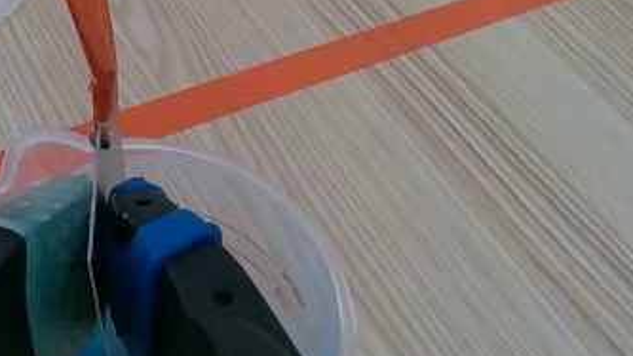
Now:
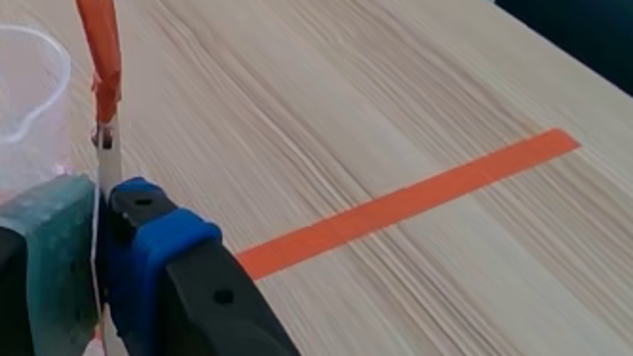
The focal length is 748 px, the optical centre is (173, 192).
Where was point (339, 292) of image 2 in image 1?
[364, 120]
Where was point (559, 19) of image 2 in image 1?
out of view
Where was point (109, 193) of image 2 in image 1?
on the gripper
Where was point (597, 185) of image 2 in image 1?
out of view
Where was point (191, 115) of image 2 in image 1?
out of view
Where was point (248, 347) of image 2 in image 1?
on the gripper
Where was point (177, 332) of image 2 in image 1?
on the gripper
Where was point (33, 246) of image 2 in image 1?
on the gripper
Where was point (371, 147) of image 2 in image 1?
out of view
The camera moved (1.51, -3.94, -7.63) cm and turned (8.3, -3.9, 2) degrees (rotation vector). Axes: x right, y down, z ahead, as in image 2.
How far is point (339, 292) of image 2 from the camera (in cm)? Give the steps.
Match in image 1: (364, 120)
Lens distortion: small
With the camera's turn undone = (364, 120) rotated by (-8.3, 3.9, -2) degrees = (418, 221)
Shift in x = 418 - 339 = 79 px
Pixels from centre = 418 - 173 = 245 px
Depth = (focal length * move right - pixels from centre * move ahead) / shift = (748 * 1.51 - 245 * (-7.63)) / 79 = (1129.48 - (-1869.35)) / 79 = 2998.83 / 79 = 38.0 cm
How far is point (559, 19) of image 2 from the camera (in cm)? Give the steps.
Match in image 1: out of view, so can't triangulate
Depth ≈ 58.3 cm
